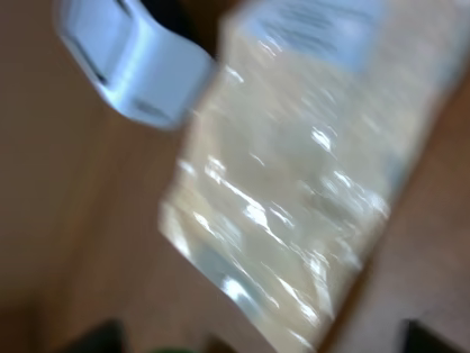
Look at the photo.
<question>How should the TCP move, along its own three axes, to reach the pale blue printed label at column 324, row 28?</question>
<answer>34 millimeters right, 75 millimeters up, 155 millimeters forward</answer>
